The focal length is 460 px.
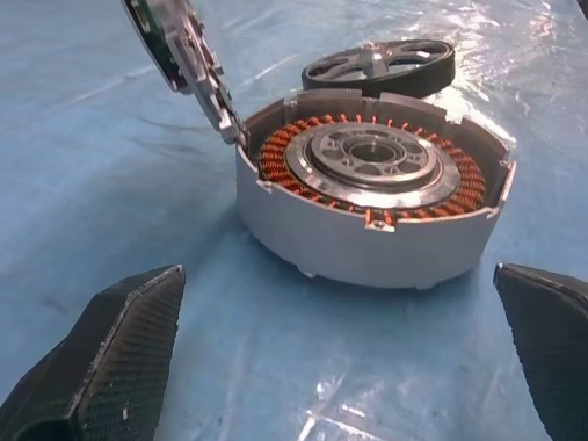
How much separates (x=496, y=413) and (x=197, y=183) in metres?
0.135

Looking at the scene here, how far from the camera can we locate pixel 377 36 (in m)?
0.396

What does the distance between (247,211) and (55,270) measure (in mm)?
64

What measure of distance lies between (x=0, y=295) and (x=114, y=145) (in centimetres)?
9.6

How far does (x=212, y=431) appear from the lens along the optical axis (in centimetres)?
10.6

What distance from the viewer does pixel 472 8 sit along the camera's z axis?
1.703ft

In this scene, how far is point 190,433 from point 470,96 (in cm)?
26.8

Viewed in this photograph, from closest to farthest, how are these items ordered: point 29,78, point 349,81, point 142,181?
1. point 142,181
2. point 349,81
3. point 29,78

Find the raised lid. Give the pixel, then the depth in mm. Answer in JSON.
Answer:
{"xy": [169, 34], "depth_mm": 102}

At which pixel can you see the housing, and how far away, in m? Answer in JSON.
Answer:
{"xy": [371, 255], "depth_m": 0.125}

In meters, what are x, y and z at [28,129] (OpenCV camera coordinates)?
(-0.128, -0.044, 0.219)

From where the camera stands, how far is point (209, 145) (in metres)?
0.217

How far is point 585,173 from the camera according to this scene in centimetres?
22.3

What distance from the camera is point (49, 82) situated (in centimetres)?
26.9

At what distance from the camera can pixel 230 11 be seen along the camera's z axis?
0.428 meters

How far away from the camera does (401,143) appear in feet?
0.538

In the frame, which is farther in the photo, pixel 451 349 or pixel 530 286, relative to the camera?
pixel 451 349

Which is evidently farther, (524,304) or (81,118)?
(81,118)

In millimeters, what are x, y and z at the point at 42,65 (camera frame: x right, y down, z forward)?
(-160, -99, 292)

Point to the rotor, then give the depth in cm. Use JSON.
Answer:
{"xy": [379, 66], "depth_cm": 24.9}
